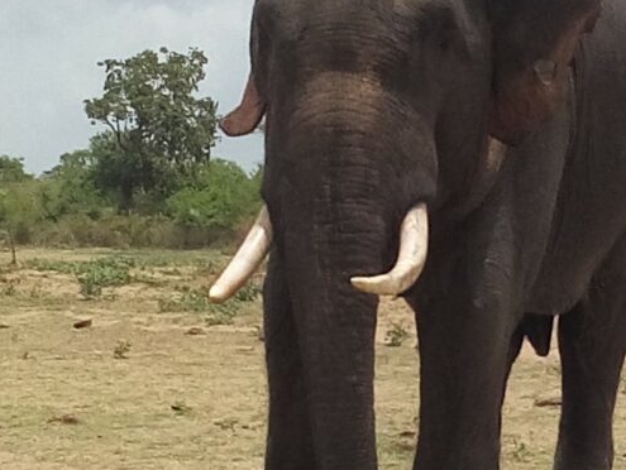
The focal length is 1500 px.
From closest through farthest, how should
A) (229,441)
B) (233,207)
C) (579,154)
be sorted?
(579,154), (229,441), (233,207)

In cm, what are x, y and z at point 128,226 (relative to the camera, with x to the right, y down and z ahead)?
(-464, -20, 3796)

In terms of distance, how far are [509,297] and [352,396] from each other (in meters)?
1.07

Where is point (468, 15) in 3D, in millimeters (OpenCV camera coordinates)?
(464, -655, 4465)

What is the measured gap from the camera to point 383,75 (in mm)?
4102

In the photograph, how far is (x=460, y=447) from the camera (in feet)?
15.4

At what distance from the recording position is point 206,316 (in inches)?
584

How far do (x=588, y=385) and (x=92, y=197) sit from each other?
35.1m

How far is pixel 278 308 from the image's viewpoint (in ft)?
15.6

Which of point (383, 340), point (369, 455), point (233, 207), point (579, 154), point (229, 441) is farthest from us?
point (233, 207)

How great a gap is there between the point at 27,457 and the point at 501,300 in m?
3.61

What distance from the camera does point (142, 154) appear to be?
40558 millimetres

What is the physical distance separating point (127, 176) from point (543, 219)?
3610 centimetres

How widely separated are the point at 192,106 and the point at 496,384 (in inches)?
1435

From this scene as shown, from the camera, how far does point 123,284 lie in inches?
747

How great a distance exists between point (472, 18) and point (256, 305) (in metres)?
11.9

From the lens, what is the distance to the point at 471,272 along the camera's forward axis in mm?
4677

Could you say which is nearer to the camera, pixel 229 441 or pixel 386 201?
pixel 386 201

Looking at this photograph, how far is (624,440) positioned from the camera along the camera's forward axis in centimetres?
816

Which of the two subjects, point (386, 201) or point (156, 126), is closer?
point (386, 201)

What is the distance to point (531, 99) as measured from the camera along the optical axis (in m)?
4.67

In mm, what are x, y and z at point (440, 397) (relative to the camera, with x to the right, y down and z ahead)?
(399, 508, 4663)
